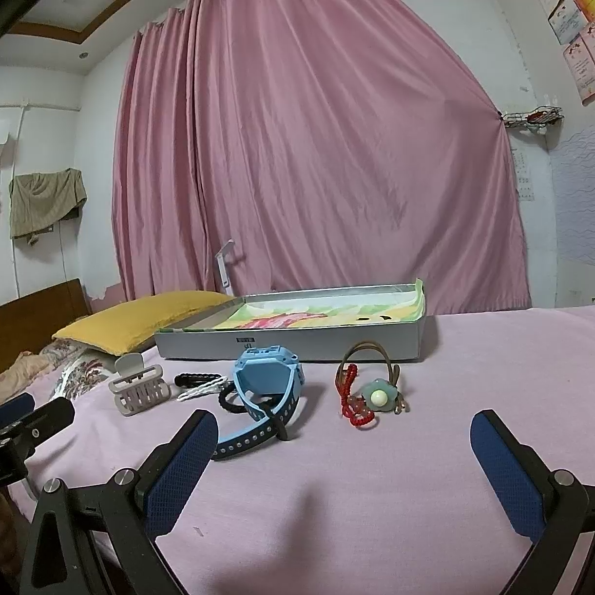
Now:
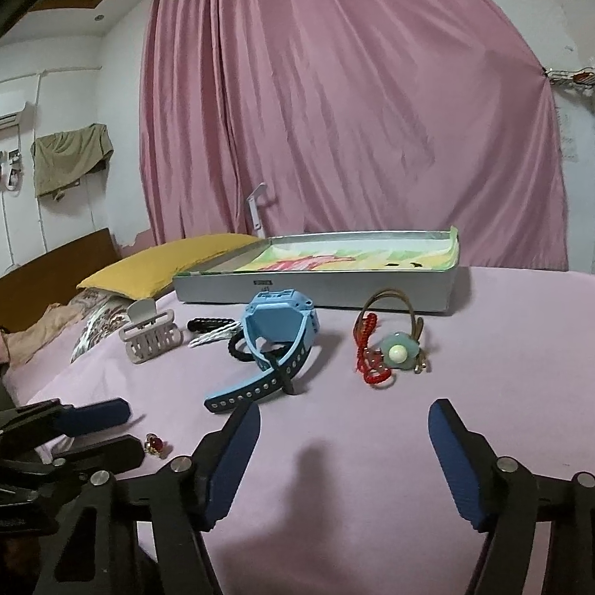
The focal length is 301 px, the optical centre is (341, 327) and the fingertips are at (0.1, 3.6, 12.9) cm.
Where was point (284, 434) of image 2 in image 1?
[282, 474]
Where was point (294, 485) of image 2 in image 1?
[296, 517]
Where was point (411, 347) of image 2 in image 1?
[390, 391]
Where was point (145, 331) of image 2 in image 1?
[135, 384]
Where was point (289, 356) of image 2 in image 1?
[281, 405]
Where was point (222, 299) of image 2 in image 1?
[205, 355]
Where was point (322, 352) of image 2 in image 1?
[308, 401]
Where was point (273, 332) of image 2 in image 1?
[262, 385]
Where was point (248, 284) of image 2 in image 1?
[231, 341]
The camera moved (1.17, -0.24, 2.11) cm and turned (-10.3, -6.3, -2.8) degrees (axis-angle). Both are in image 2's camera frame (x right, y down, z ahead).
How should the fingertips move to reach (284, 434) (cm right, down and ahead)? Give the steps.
Same point in image 1: (282, 474)
Lens distortion: too large to triangulate
Depth by eye ≈ 15.1 cm
Right of the camera ≈ -3.0 cm
Down from the camera ≈ 5.7 cm
Offset = (right, down, depth) − fingertips = (-3.0, 5.7, 15.1) − (0.1, 3.6, 12.9) = (-3.1, 2.1, 2.2) cm
Between the fingers? no
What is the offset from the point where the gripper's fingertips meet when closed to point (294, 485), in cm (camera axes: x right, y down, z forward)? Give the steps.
Same point in image 1: (296, 517)
Lens distortion: too large to triangulate
Depth by eye ≈ 12.1 cm
Right of the camera ≈ -2.1 cm
Down from the camera ≈ 7.1 cm
Offset = (right, down, depth) − fingertips = (-2.1, 7.1, 12.1) − (0.1, 3.6, 12.9) = (-2.2, 3.5, -0.8) cm
Between the fingers? no
